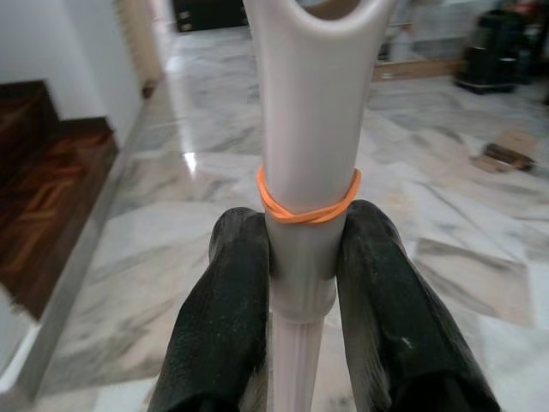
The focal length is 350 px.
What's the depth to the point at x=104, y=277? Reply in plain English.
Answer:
The point at x=104, y=277 is at a depth of 109.8 cm.
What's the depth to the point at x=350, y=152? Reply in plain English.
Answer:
The point at x=350, y=152 is at a depth of 7.1 cm.
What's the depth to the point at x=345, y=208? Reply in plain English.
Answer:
The point at x=345, y=208 is at a depth of 7.7 cm.
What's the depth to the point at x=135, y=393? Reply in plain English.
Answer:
The point at x=135, y=393 is at a depth of 82.0 cm.
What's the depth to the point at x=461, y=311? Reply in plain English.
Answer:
The point at x=461, y=311 is at a depth of 92.9 cm.
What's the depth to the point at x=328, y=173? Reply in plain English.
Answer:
The point at x=328, y=173 is at a depth of 7.0 cm.
